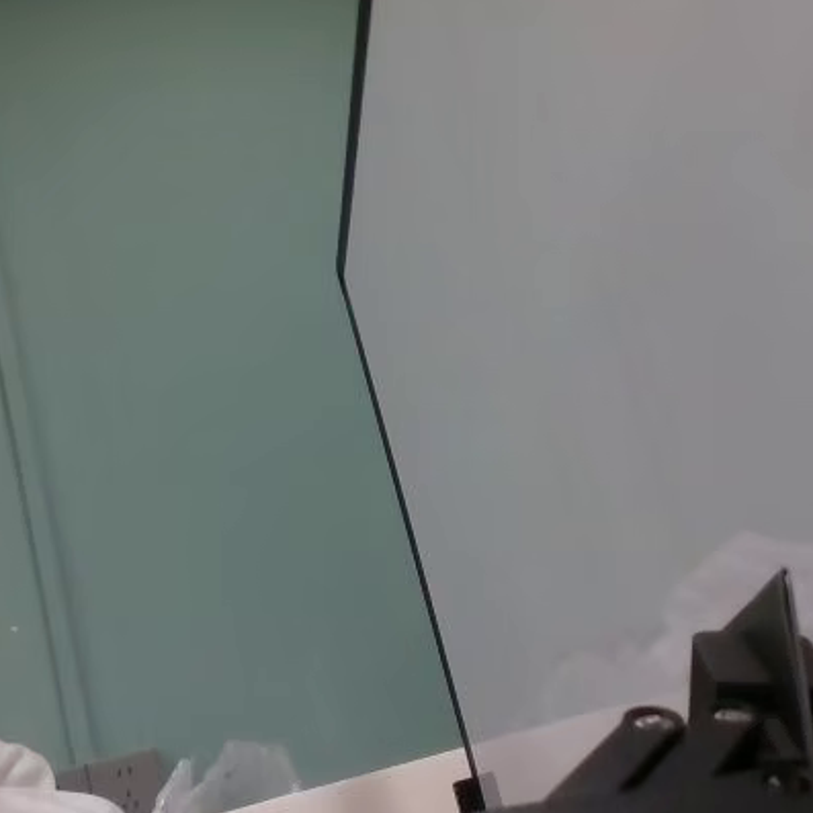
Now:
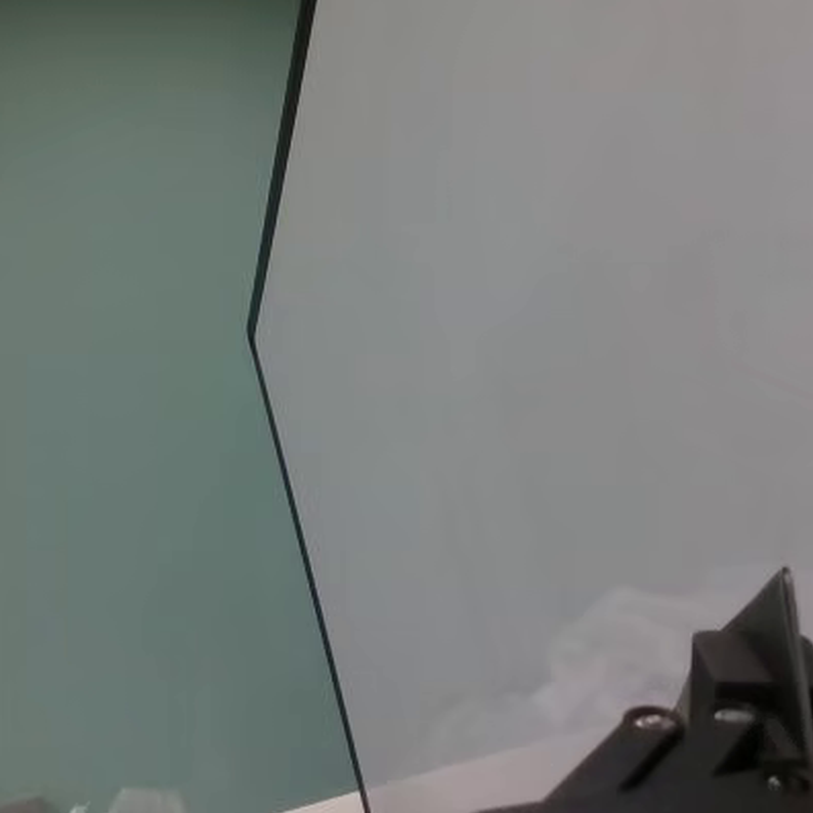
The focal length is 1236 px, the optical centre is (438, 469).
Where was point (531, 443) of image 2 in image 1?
[634, 363]
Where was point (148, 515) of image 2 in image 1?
[252, 467]
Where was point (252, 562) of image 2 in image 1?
[357, 513]
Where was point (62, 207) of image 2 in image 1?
[158, 158]
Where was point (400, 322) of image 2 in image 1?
[488, 241]
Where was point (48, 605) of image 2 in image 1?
[155, 559]
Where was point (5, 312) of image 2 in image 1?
[105, 266]
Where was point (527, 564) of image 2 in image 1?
[632, 502]
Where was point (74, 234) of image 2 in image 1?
[171, 185]
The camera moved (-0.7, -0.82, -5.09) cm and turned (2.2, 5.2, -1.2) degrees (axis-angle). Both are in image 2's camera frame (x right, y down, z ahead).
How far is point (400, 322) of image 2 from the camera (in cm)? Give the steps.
In image 1: (488, 241)
Lens distortion: small
Without the rotation = (488, 241) rotated by (-2.2, -5.2, 1.2) degrees = (380, 290)
Shift in y = 290 - 322 = -32 px
Pixels from centre = 290 - 469 = -179 px
Depth = (focal length * move down - pixels from centre * move ahead) / shift = (1236 * (-0.82) - (-179) * (-5.09)) / (-32) = (-1013.52 - 911.11) / (-32) = -1924.63 / (-32) = 60.1 cm
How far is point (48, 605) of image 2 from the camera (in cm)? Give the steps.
In image 1: (155, 559)
Lens distortion: small
Without the rotation = (155, 559) rotated by (-2.2, -5.2, 1.2) degrees = (30, 602)
Shift in x = 30 - 48 = -18 px
Pixels from centre = 30 - 438 = -408 px
Depth = (focal length * move right - pixels from centre * move ahead) / shift = (1236 * (-0.7) - (-408) * (-5.09)) / (-18) = (-865.2 - 2076.72) / (-18) = -2941.92 / (-18) = 163.4 cm
